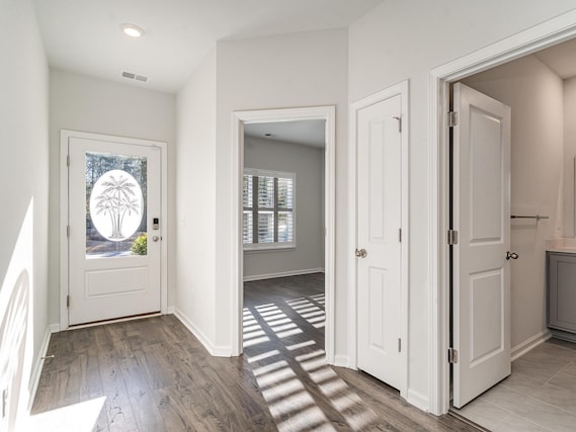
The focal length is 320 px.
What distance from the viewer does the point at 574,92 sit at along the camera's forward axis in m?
3.33

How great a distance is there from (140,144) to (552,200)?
467cm

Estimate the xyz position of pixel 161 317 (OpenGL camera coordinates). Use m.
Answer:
(-1.56, -1.25, -4.03)

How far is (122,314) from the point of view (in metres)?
3.94

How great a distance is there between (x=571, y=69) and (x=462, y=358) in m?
3.20

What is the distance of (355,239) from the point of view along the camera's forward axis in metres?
2.58

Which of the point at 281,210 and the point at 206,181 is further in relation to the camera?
the point at 281,210

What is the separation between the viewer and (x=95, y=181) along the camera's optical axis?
381 centimetres

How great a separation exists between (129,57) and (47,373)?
116 inches

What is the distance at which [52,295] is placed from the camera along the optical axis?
3.58 m

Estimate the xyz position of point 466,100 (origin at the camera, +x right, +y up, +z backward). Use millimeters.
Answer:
(1164, 753, -2060)

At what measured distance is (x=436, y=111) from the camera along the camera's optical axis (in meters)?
1.98

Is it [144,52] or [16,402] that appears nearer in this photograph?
[16,402]

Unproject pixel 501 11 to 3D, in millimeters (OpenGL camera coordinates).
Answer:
(1100, 1052, -1618)

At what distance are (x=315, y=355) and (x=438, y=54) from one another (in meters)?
2.53

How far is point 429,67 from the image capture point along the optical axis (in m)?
2.01

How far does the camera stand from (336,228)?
270 centimetres

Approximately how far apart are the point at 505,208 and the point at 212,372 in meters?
2.58

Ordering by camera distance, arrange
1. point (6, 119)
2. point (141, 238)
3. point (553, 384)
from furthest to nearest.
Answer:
1. point (141, 238)
2. point (553, 384)
3. point (6, 119)

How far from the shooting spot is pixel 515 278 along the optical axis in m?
2.82

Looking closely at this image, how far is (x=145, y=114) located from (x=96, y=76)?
616mm

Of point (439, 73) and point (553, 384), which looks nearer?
point (439, 73)

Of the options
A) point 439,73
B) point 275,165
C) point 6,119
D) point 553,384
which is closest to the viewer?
point 6,119
